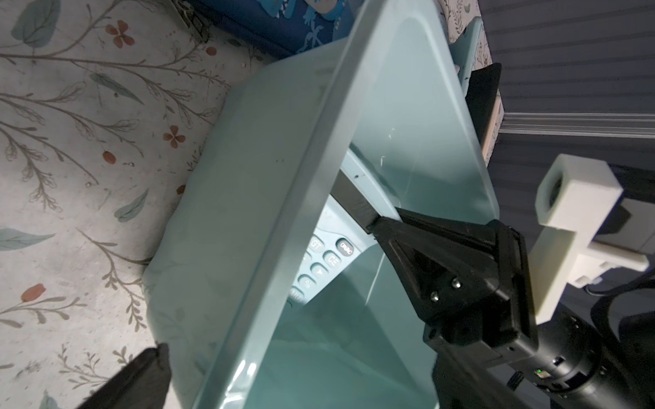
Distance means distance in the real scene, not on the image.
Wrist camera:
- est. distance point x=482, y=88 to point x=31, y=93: 47.2 cm
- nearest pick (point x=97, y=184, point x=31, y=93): Point x=31, y=93
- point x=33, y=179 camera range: 13.8 cm
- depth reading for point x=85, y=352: 17.4 cm
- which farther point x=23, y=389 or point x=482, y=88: Point x=482, y=88
